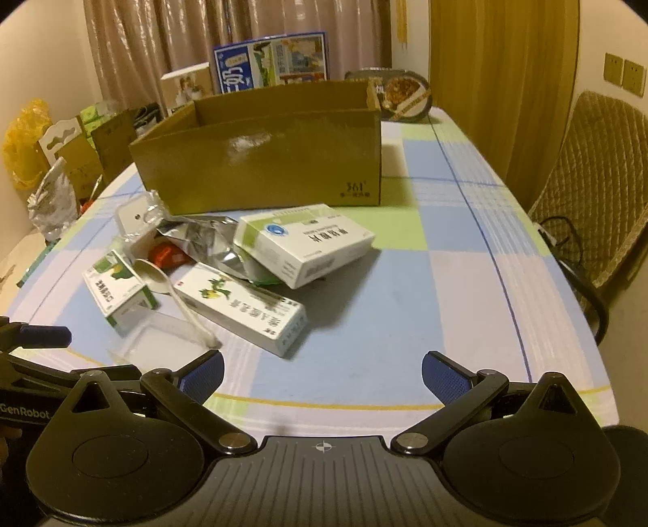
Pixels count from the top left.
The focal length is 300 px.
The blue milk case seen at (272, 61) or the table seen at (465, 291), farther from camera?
blue milk case
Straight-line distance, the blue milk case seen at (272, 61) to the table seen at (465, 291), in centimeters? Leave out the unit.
65.4
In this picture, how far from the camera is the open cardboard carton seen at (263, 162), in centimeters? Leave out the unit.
33.2
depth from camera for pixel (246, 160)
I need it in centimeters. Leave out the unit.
33.0
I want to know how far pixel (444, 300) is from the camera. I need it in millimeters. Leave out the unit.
254
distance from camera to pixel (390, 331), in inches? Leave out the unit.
9.3
